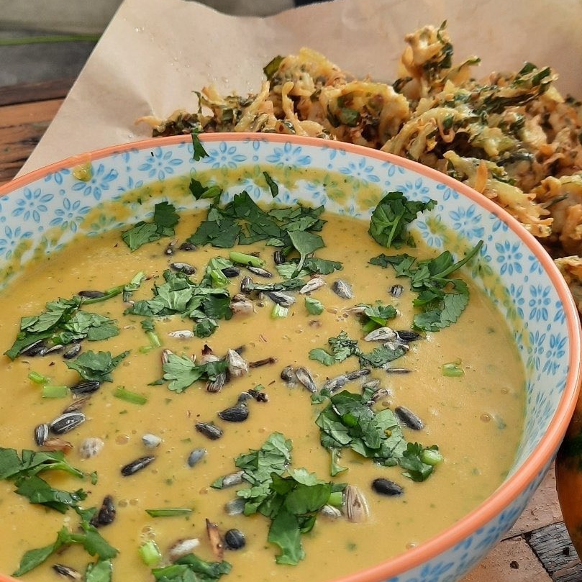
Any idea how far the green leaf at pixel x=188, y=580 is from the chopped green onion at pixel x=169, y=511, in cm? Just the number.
2.9
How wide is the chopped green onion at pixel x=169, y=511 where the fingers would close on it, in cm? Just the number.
0.3
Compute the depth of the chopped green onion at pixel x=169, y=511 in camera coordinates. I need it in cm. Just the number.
35.4
